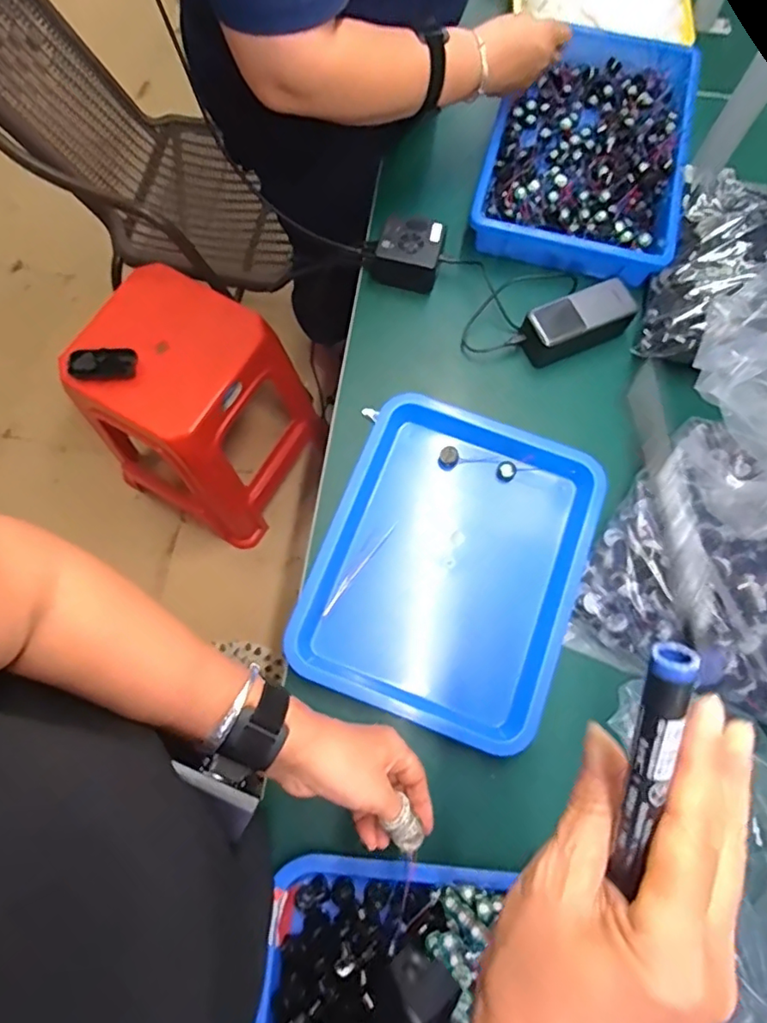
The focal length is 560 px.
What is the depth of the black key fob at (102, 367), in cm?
94.1
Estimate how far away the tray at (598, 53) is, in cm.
73.9
